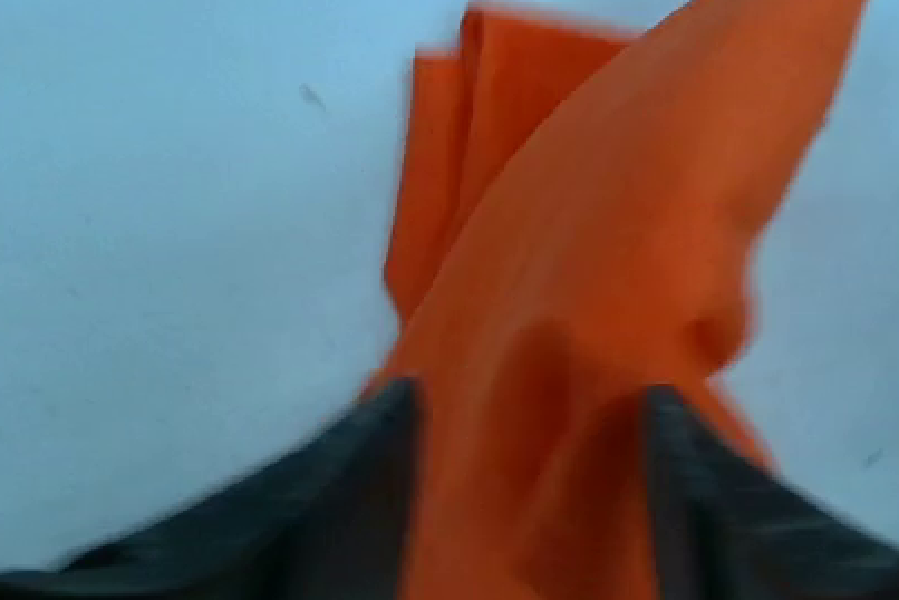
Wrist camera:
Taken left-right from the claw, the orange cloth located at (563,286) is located 0.006 m to the right.
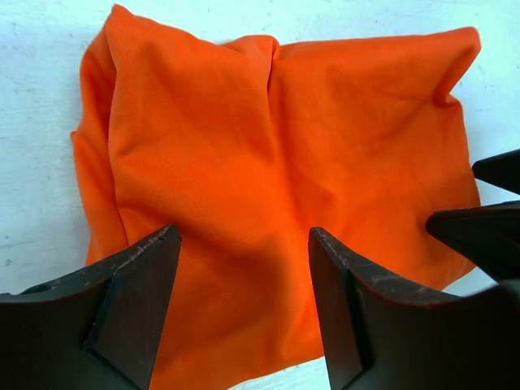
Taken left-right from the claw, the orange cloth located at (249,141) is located 0.003 m to the right.
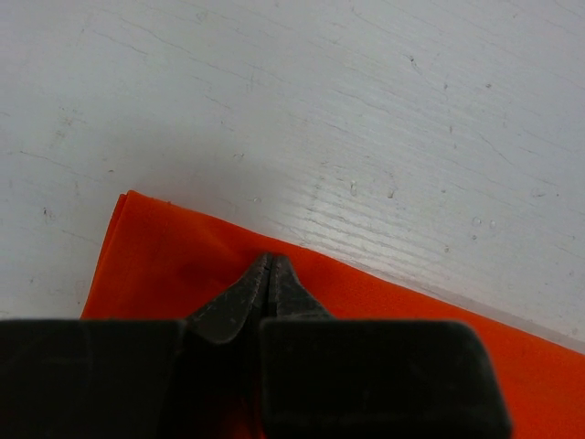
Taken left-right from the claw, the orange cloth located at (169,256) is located 0.042 m to the left.
